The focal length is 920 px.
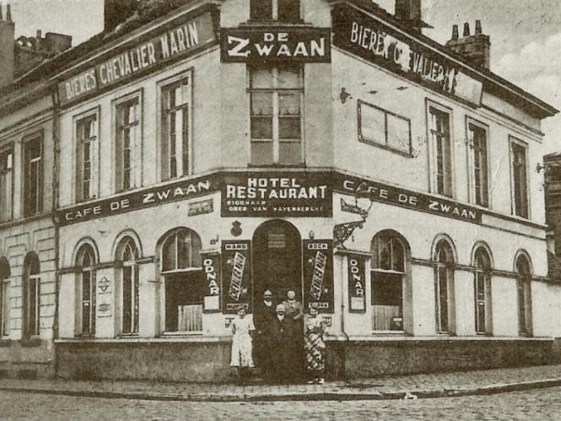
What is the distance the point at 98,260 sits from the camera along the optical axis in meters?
15.1

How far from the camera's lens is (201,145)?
14280 mm

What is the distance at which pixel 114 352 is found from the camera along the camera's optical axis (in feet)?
48.0

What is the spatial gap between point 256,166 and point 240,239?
1.13m

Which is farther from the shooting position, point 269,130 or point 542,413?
point 269,130

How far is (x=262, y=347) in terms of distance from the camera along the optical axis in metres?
13.9

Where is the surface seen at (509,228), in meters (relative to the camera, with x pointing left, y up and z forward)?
(-4.10, -0.32, 16.51)

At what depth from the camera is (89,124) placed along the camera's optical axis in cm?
1547

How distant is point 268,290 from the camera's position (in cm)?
1393

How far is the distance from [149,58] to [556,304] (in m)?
9.56

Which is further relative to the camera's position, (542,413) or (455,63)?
(455,63)

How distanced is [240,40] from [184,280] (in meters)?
3.73

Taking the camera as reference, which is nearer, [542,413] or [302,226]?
[542,413]

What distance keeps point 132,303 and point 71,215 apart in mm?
2080

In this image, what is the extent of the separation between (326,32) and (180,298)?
4.58 metres

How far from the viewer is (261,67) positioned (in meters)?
14.0

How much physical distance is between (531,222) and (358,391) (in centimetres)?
631

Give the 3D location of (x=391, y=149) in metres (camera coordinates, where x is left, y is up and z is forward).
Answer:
(-1.74, 0.96, 14.52)

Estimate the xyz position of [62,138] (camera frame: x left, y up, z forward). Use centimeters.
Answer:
(366, 120, 1558)

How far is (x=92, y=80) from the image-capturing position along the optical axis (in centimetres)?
1533

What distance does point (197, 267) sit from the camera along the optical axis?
14124 millimetres
